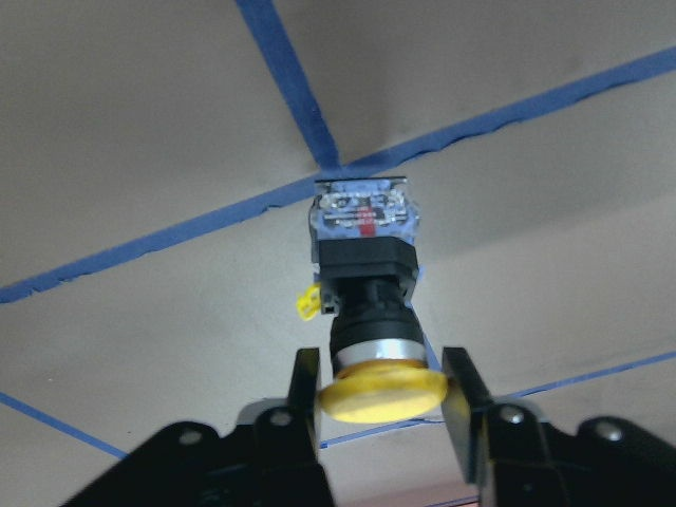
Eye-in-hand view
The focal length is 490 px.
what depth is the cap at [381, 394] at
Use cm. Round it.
13 cm
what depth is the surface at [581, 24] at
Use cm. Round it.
16 cm
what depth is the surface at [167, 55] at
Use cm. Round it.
16 cm
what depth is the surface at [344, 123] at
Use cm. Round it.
18 cm
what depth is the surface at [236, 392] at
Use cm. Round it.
30 cm
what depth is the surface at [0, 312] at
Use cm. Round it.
24 cm
